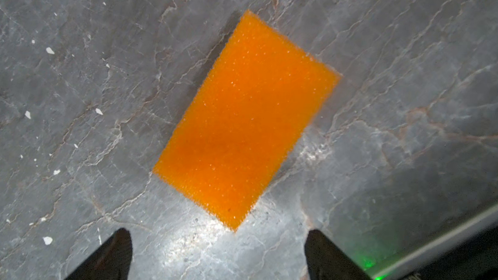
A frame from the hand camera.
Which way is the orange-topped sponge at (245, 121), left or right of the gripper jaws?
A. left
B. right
B

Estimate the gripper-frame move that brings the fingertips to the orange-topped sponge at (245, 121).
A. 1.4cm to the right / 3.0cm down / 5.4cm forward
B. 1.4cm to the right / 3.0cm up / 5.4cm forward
B

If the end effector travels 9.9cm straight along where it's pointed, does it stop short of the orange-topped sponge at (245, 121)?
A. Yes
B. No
B

